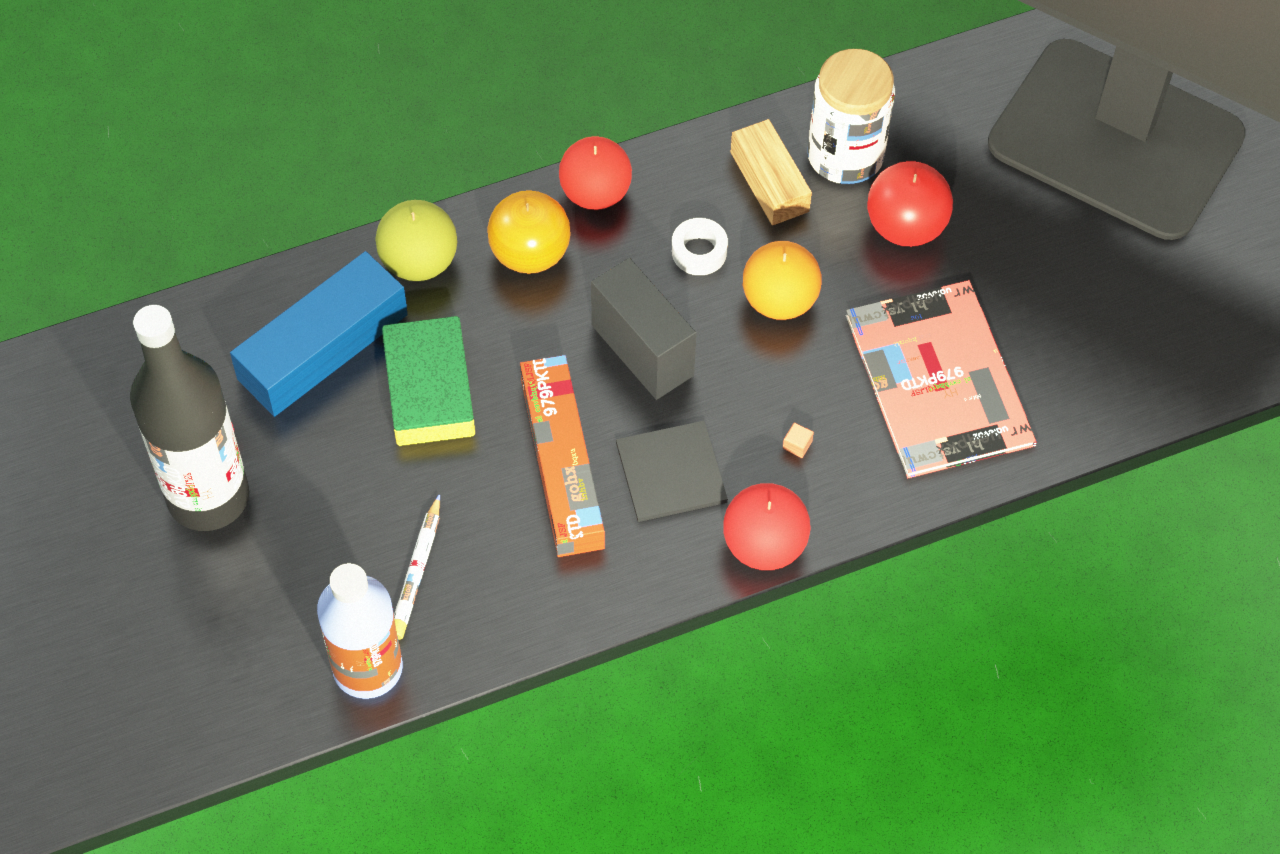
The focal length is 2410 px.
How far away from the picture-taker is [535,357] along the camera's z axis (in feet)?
7.460

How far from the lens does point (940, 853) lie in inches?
109.06

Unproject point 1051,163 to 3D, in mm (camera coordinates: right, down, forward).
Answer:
(406, -260, 2376)

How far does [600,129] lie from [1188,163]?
107.6 cm

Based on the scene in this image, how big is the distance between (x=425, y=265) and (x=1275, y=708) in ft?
4.023

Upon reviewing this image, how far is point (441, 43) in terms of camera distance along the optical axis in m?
3.331

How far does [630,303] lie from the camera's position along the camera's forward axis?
221.1 centimetres

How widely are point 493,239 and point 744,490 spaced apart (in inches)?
14.00

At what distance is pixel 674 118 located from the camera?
3.273 m

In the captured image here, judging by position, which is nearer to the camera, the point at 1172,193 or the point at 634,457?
the point at 634,457

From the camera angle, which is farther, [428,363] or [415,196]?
[415,196]

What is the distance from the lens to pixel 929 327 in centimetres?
228.2

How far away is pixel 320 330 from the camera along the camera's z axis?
2.226 m

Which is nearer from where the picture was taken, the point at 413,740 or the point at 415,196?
the point at 413,740

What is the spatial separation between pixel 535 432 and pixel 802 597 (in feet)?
2.675

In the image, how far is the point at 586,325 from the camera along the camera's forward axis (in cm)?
229.2

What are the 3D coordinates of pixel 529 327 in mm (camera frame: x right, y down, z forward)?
(-105, -95, 2290)
